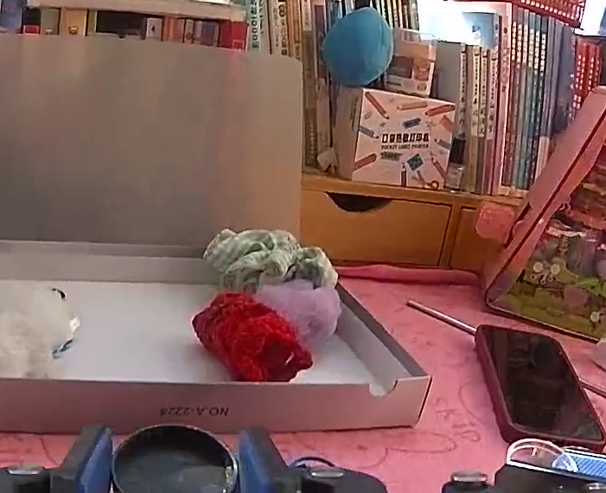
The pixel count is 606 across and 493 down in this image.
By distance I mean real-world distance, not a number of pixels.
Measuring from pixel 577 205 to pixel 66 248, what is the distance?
482 millimetres

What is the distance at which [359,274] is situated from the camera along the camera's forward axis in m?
0.66

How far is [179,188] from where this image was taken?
0.57 meters

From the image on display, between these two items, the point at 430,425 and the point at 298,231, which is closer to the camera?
the point at 430,425

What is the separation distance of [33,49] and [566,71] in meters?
0.65

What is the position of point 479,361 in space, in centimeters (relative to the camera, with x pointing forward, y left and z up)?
(51.5, -14.8, -9.1)

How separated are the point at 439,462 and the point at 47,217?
1.226 ft

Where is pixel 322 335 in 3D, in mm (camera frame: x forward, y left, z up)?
(452, -15, -61)

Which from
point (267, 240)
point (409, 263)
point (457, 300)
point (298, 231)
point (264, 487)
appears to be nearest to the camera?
point (264, 487)

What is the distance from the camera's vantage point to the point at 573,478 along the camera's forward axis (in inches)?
7.00

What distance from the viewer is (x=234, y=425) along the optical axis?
347mm

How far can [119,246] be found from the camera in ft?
1.71

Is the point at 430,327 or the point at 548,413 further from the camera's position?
the point at 430,327

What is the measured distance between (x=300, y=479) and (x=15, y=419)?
246mm

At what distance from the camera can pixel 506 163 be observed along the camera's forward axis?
780mm

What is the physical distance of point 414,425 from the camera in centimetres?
39.8

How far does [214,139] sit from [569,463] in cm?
45.2

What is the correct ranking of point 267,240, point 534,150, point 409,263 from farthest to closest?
point 534,150 → point 409,263 → point 267,240

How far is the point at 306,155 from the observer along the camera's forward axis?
70.9 centimetres

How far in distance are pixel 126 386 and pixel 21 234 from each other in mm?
258

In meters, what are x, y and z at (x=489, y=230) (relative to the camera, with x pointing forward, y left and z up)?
(0.661, -0.197, 0.019)

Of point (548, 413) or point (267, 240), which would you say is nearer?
point (548, 413)

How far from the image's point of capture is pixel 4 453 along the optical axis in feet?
0.94
